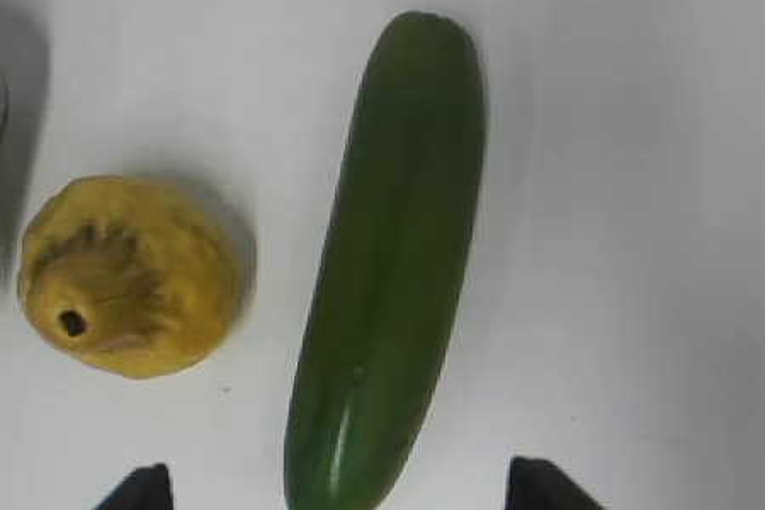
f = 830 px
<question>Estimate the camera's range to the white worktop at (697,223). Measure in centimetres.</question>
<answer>28.2 centimetres, roughly.</answer>
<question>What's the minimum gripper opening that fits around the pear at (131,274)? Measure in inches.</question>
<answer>Something like 2.8 inches.</answer>
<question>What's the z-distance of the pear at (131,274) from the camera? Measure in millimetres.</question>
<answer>The pear at (131,274) sits about 251 millimetres away.</answer>
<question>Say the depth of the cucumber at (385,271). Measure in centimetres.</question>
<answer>It's about 26.3 centimetres away.</answer>
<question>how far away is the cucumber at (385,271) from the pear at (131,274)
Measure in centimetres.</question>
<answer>My estimate is 7.8 centimetres.</answer>
